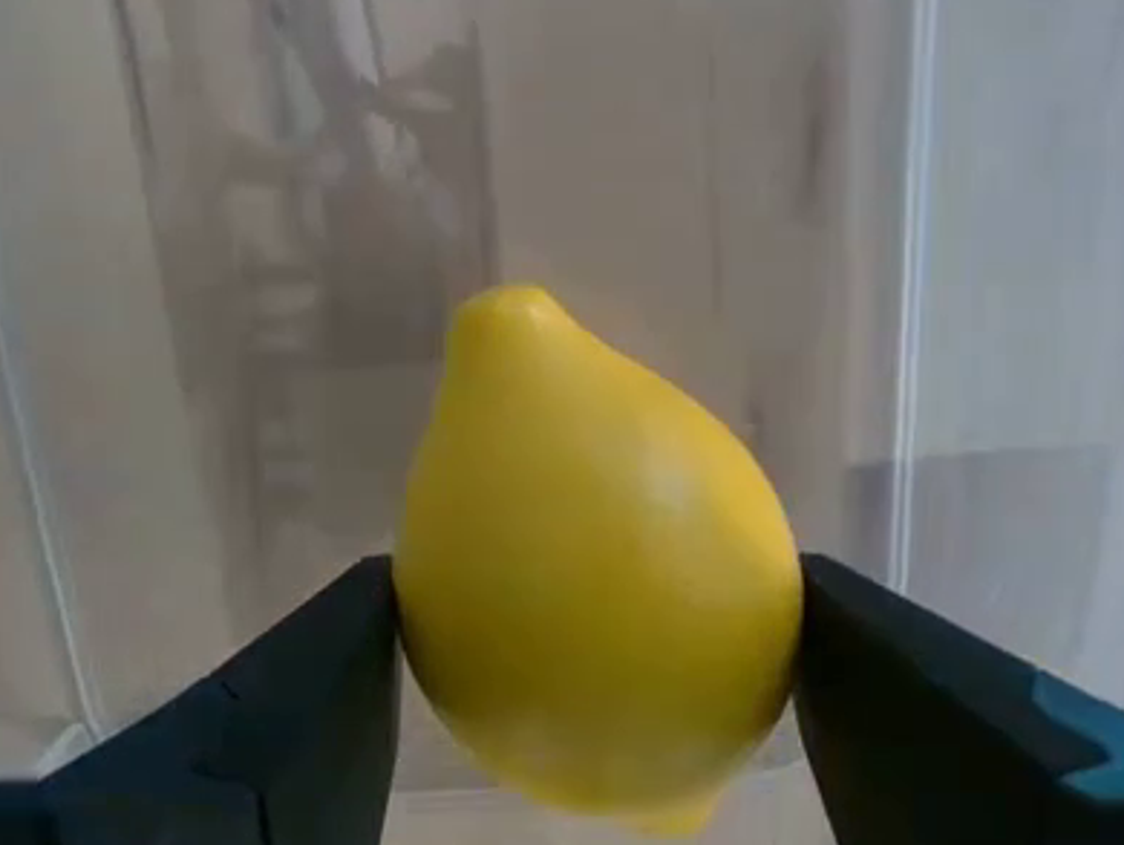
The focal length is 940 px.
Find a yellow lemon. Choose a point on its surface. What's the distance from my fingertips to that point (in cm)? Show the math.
Where the fingertips would meet: at (600, 599), depth: about 10.9 cm
Yellow lemon: at (598, 560), depth: about 8.9 cm
Forward = object depth - fingertip depth = 8.9 - 10.9 = -2.0 cm
Right of the fingertips: about -0.2 cm
Down from the fingertips: about -0.7 cm
Distance = sqrt(forward^2 + right^2 + down^2) = sqrt((-2.0)^2 + (-0.2)^2 + (-0.7)^2) = 2.1 cm
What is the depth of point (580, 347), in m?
0.098
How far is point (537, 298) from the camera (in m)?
0.100
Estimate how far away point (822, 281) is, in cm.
12.1
